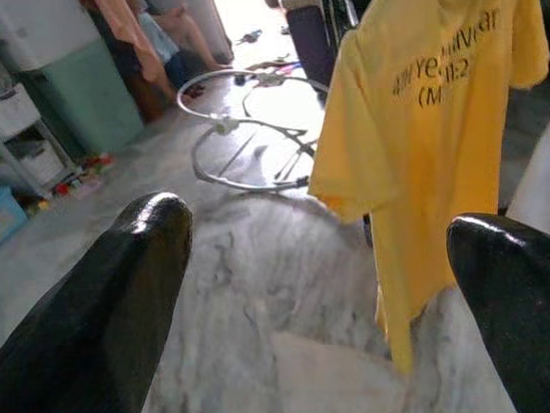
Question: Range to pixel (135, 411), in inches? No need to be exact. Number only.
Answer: 3

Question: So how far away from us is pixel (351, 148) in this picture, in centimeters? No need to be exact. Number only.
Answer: 40

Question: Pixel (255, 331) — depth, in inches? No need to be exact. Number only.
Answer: 39

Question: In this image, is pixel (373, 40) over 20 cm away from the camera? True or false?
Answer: True

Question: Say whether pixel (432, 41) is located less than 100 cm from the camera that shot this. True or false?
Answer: True

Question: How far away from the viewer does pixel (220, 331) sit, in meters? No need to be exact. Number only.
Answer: 1.03

